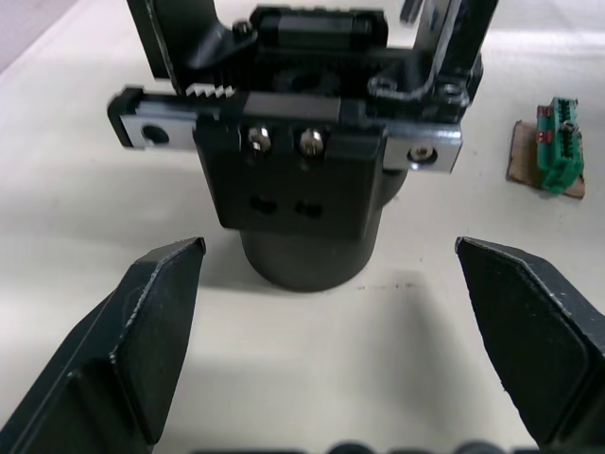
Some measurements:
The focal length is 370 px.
**Which is at a greater distance from the camera, the surface at [285, 165] or the surface at [289, 318]? Answer in JSON.**
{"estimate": "surface at [289, 318]"}

**Which is at a greater distance from the camera, the surface at [284, 337] or the surface at [287, 201]? Answer in JSON.**
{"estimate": "surface at [284, 337]"}

**Which is at a greater distance from the camera, the surface at [230, 320] or the surface at [481, 252]? Answer in JSON.**
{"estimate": "surface at [230, 320]"}

**Estimate the real-world distance between the surface at [481, 252] and the surface at [285, 165]. Answer in cm. Answer in JSON.**
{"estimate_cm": 5.1}

